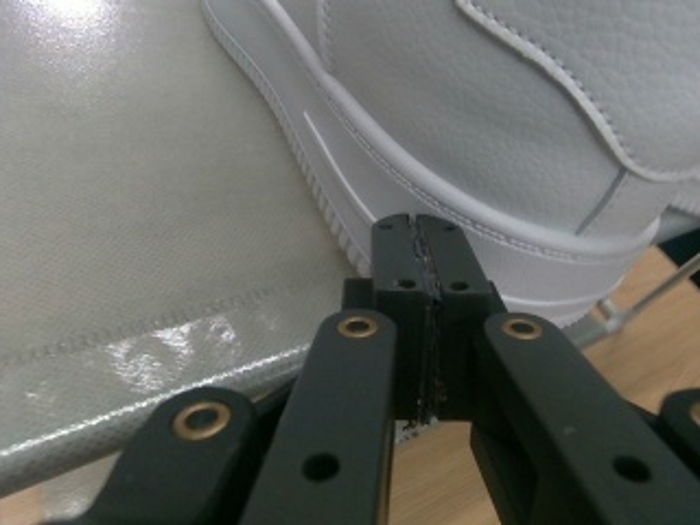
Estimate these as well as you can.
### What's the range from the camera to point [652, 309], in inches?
18.4 inches, roughly.

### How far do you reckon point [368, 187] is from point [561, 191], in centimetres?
About 5.3 centimetres apart.

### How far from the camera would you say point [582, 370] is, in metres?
I'd estimate 0.064 metres.

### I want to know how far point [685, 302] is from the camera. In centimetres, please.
It's 49.1 centimetres away.

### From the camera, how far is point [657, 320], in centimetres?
The camera is 45.9 centimetres from point [657, 320].

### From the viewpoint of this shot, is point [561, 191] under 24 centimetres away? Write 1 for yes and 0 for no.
1

